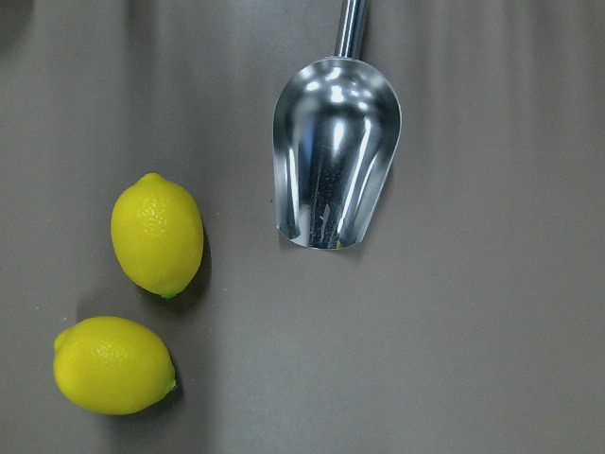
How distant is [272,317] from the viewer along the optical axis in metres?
0.37

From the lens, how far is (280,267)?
14.65 inches

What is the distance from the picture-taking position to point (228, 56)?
0.37 m

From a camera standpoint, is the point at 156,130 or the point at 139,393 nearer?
the point at 139,393

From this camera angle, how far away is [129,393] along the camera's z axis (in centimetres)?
31.7

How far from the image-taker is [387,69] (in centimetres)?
37.3

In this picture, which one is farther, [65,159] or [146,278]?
[65,159]

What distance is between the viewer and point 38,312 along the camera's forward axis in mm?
367

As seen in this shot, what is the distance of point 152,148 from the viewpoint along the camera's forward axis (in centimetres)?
36.9

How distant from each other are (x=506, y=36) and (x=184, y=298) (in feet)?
1.16

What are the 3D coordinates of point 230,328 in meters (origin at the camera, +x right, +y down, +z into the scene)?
(-0.063, 0.088, 0.371)

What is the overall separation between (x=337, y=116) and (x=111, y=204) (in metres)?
0.20

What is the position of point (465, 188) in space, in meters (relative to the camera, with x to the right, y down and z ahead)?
(0.139, -0.032, 0.375)

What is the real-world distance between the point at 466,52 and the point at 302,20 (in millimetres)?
142

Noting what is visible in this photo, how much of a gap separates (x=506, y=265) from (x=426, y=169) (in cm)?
10.7

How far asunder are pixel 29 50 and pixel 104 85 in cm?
7.0

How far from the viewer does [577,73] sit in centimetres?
37.6

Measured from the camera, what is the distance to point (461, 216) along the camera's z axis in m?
0.38

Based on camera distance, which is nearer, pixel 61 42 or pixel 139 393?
pixel 139 393

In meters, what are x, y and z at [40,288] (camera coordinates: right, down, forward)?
(-0.222, 0.053, 0.367)

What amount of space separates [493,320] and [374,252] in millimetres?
119
